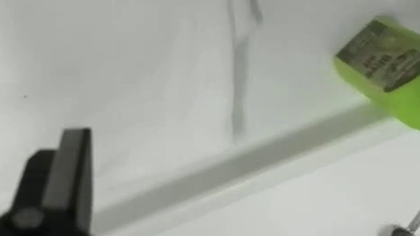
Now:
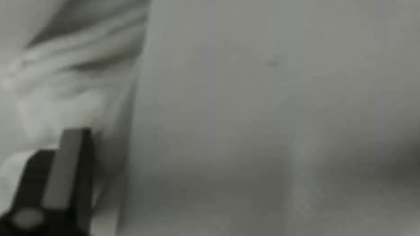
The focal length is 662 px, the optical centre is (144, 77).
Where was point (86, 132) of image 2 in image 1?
on the gripper
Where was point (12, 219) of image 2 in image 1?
on the gripper
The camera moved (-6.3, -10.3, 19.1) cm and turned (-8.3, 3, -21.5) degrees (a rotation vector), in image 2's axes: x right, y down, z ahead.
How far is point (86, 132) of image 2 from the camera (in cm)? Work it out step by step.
In image 1: it moves with the camera, so can't triangulate
Estimated depth ≈ 15.3 cm
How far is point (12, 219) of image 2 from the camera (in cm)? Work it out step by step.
In image 1: it moves with the camera, so can't triangulate
Estimated depth ≈ 11.6 cm
